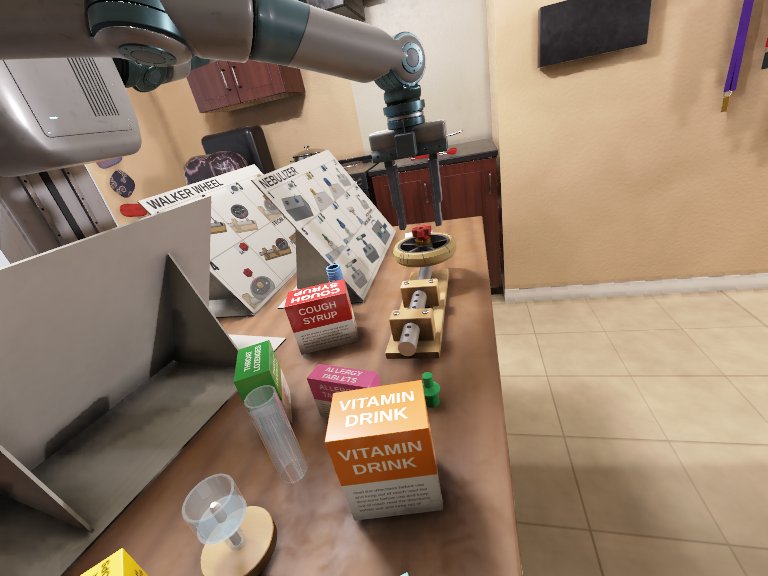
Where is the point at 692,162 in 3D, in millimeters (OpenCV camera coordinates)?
(1472, -599, 1670)

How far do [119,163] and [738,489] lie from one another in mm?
3511

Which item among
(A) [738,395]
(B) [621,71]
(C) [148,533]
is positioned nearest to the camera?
(C) [148,533]

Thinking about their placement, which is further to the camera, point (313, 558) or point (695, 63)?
point (695, 63)

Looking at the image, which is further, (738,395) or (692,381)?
(692,381)

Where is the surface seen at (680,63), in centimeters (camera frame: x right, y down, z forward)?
(128.2, -97.0, 151.3)

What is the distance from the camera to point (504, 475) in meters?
0.33

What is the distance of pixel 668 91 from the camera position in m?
1.56

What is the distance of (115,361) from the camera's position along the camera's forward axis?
50.0 centimetres

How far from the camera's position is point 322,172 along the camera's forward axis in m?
0.87

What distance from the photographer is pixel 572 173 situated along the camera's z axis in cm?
179.8

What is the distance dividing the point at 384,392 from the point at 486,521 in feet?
0.46

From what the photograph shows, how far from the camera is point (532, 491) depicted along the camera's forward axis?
115.2 centimetres

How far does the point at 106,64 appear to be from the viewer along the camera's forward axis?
0.73m

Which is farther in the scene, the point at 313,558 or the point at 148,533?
the point at 148,533

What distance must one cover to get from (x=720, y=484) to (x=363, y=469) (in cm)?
137.6

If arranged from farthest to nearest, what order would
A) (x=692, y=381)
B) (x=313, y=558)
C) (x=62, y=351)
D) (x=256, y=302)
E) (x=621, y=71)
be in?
(x=621, y=71) > (x=692, y=381) > (x=256, y=302) > (x=62, y=351) > (x=313, y=558)

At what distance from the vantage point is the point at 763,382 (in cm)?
135.2

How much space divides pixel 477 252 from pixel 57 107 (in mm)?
864

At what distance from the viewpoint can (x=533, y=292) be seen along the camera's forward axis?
7.005 feet

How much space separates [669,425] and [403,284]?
1296 mm

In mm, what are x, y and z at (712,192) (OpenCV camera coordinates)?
(1605, -467, 1710)

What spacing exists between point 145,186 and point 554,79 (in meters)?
2.75
